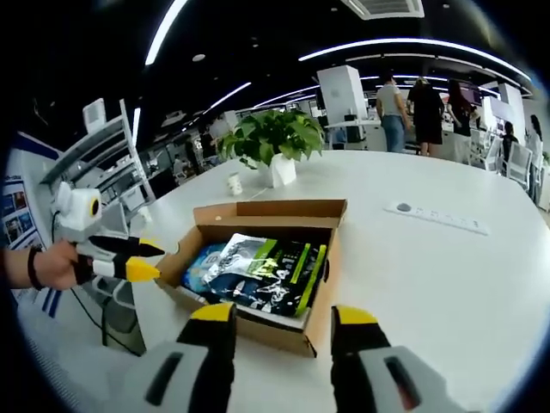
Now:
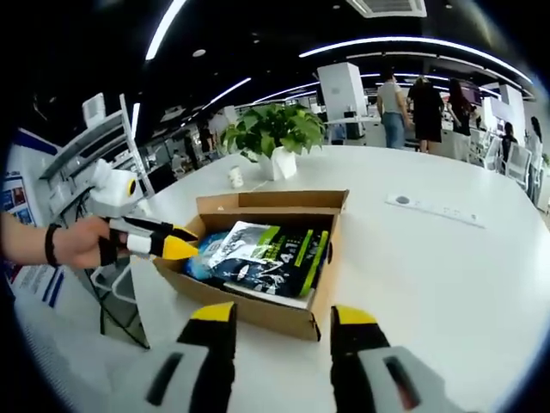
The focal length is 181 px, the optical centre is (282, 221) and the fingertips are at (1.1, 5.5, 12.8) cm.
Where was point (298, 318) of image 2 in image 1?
[294, 337]
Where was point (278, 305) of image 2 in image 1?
[273, 323]
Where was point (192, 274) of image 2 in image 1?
[190, 286]
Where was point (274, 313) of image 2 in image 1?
[270, 330]
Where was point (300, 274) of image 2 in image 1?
[296, 292]
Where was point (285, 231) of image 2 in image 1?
[282, 245]
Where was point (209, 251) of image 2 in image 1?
[206, 263]
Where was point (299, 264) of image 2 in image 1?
[295, 281]
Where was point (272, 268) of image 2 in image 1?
[268, 284]
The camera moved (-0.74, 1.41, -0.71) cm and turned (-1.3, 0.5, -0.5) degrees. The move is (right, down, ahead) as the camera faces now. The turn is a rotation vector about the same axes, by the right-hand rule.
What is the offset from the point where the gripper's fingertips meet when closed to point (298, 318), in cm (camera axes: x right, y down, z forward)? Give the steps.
Match in image 1: (294, 337)
Lens distortion: too large to triangulate
Depth by eye: about 15.4 cm
Right of the camera: about 1.5 cm
Down from the camera: about 9.2 cm
Offset = (right, down, depth) - fingertips = (1.5, 9.2, 15.4) - (1.1, 5.5, 12.8) = (0.4, 3.7, 2.6) cm
Would the fingertips close on that exact spot? no
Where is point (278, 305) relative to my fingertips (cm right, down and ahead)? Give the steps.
Match in image 1: (273, 323)
Lens distortion: too large to triangulate
Depth by eye: about 18.2 cm
Right of the camera: about -0.5 cm
Down from the camera: about 9.1 cm
Offset = (right, down, depth) - fingertips = (-0.5, 9.1, 18.2) - (1.1, 5.5, 12.8) = (-1.6, 3.6, 5.4) cm
Would the fingertips close on that exact spot? no
